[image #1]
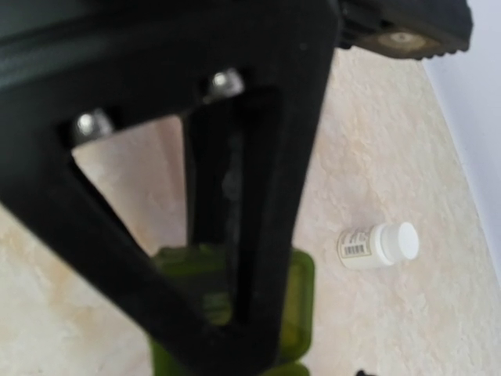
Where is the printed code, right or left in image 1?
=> right
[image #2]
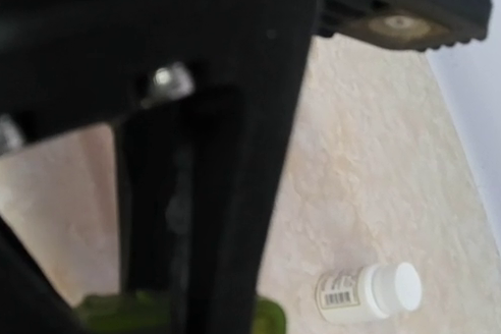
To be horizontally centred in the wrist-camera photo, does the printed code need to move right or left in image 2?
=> left
